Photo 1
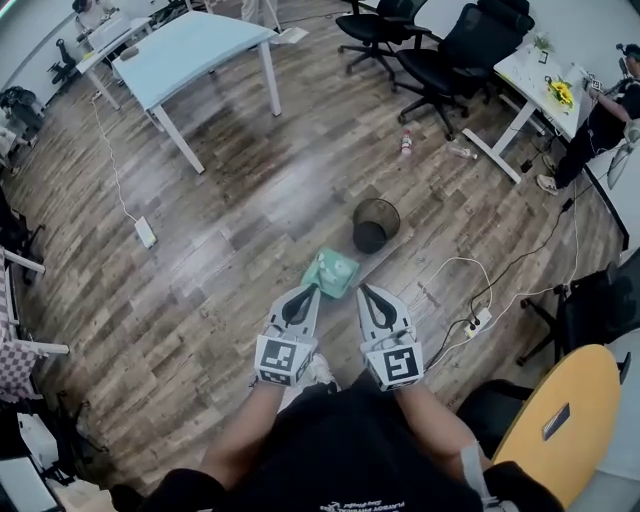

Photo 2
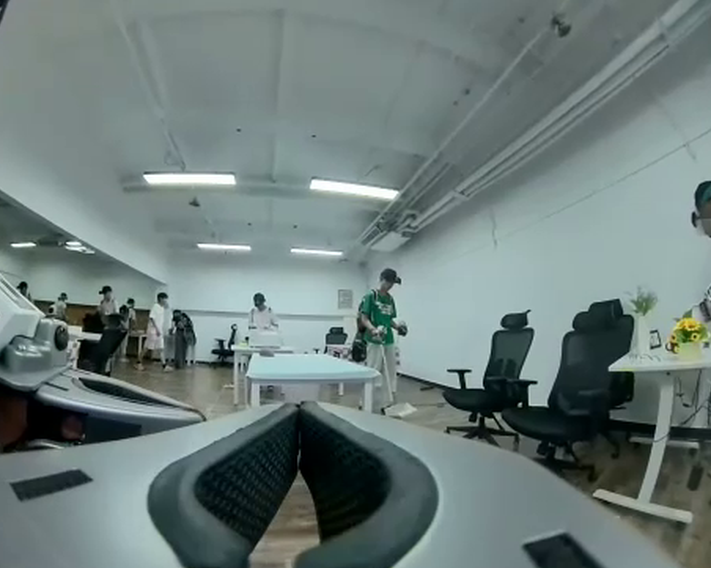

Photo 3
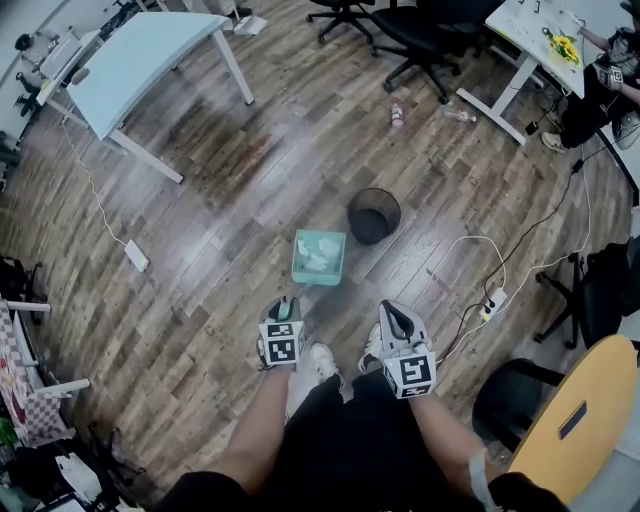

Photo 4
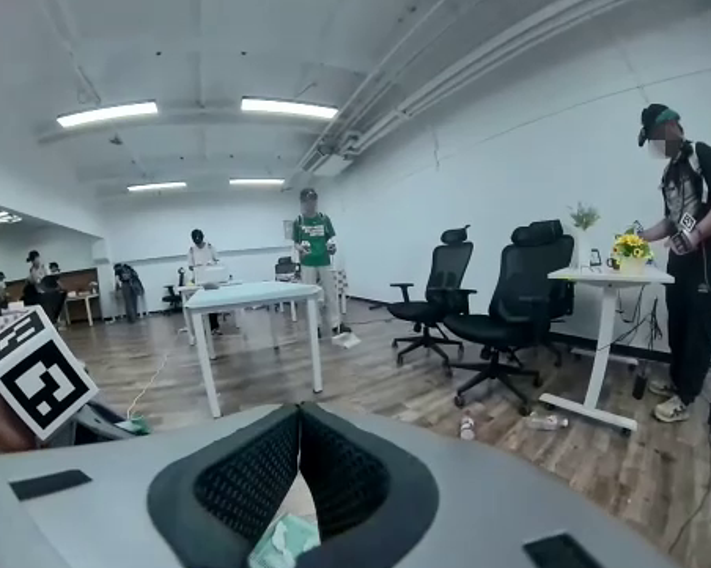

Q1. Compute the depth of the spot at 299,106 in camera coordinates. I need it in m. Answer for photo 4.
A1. 2.36 metres

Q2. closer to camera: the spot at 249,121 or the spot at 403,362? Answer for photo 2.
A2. the spot at 249,121

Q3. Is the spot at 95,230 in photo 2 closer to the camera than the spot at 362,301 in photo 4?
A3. yes

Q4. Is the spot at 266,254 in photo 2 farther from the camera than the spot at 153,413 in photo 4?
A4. yes

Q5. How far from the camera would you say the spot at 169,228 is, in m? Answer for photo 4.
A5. 4.31 metres

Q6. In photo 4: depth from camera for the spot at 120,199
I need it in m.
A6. 3.60 metres

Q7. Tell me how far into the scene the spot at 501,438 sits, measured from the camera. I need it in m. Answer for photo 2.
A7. 1.81 metres

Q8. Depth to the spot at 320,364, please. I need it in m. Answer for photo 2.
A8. 1.77 metres

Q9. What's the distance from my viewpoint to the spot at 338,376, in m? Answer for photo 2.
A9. 1.42 metres

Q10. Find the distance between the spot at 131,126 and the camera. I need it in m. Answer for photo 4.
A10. 2.09 metres

